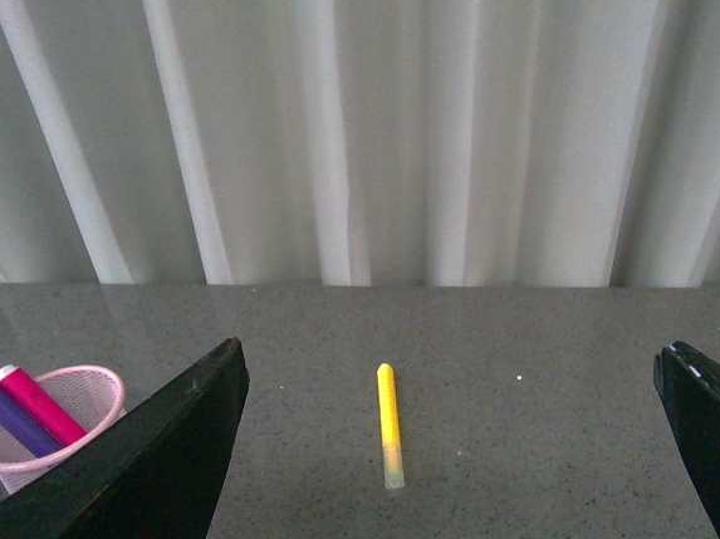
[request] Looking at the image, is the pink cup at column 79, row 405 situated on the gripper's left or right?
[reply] Left
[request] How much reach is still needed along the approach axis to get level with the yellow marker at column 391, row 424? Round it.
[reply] 23 cm
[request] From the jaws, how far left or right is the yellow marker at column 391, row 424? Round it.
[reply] 2 cm to the left
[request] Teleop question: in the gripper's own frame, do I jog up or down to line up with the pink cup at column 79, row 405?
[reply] Down
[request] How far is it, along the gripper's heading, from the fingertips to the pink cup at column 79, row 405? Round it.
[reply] 20 cm
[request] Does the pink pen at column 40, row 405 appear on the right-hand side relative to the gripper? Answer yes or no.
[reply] No
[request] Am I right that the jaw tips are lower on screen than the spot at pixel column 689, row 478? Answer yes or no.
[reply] No
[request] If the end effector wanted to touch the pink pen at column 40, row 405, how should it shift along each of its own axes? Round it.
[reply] 27 cm to the left, 21 cm down and 17 cm forward
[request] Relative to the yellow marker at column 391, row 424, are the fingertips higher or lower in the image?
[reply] Higher
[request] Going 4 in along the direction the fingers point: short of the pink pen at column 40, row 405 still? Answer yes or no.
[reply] Yes
